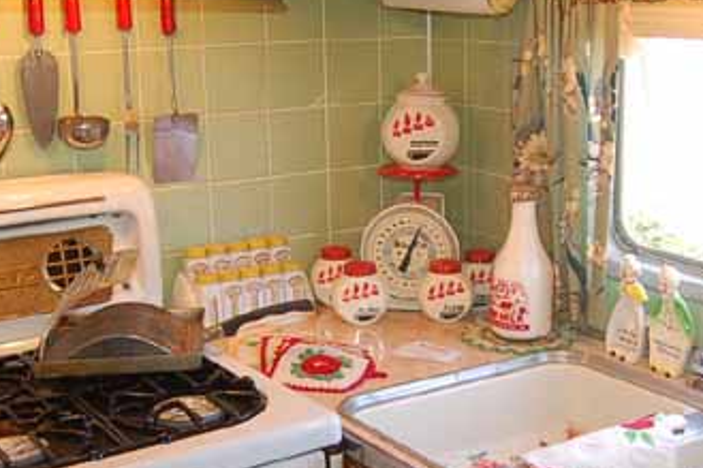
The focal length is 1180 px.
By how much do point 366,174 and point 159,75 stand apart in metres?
0.50

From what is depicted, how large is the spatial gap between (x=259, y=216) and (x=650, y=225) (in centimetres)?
79

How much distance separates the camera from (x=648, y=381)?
1920 millimetres

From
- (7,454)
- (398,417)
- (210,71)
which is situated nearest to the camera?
(7,454)

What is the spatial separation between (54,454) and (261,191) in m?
0.86

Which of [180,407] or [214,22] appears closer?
[180,407]

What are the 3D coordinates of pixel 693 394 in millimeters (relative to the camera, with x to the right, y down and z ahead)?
(540, 253, 1839)

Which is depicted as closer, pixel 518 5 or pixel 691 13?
pixel 691 13

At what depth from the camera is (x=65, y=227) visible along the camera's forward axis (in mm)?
2125

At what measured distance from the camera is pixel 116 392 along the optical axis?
1.90m

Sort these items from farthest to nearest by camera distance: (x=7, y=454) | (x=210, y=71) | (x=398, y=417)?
(x=210, y=71) > (x=398, y=417) > (x=7, y=454)

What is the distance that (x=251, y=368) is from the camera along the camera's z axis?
2066 mm

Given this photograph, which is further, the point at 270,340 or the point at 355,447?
the point at 270,340

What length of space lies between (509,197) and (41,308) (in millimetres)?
901

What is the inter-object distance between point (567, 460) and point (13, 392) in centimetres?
88

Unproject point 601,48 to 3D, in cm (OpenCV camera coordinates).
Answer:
(43, -32, 203)

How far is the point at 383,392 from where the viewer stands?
1.93 m

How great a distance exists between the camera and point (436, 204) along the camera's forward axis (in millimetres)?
2481

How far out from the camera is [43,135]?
2.14m

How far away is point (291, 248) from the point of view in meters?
2.44

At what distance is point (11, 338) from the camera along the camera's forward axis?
2.13m

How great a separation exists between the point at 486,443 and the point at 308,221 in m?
0.67

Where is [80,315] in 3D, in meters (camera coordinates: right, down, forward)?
(-0.46, 0.14, 2.02)
